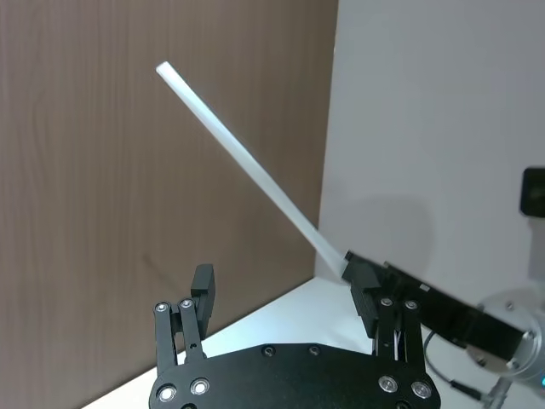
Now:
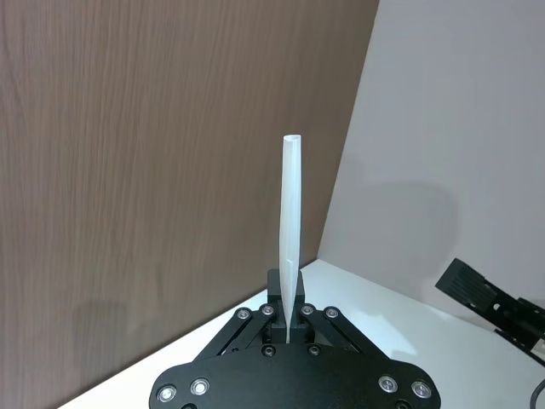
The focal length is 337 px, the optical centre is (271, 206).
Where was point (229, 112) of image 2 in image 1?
[206, 157]
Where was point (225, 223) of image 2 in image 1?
[215, 247]
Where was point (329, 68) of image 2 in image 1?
[295, 110]
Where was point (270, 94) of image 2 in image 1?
[241, 138]
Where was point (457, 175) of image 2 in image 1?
[422, 186]
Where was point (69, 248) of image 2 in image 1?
[87, 270]
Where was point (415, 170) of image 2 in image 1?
[387, 186]
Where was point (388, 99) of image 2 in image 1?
[354, 128]
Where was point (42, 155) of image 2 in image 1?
[64, 203]
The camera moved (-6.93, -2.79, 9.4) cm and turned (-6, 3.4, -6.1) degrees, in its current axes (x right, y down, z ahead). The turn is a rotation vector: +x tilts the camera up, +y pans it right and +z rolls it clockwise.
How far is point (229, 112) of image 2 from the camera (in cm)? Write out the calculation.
Match in image 1: (206, 157)
Lens distortion: small
With the camera's turn undone = (206, 157) rotated by (6, -3.4, 6.1) degrees = (191, 111)
Shift in x = 191 - 229 = -38 px
Pixels from centre = 191 - 271 = -80 px
Depth = (focal length × move right - pixels from centre × move ahead) / shift = (337 × (-6.93) - (-80) × 9.4) / (-38) = (-2335.41 - (-752)) / (-38) = -1583.41 / (-38) = 41.7 cm
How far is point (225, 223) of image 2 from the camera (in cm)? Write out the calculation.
Match in image 1: (215, 247)
Lens distortion: small
With the camera's turn undone = (215, 247) rotated by (6, -3.4, 6.1) degrees = (192, 205)
Shift in x = 192 - 225 = -33 px
Pixels from centre = 192 - 271 = -79 px
Depth = (focal length × move right - pixels from centre × move ahead) / shift = (337 × (-6.93) - (-79) × 9.4) / (-33) = (-2335.41 - (-742.6)) / (-33) = -1592.81 / (-33) = 48.3 cm
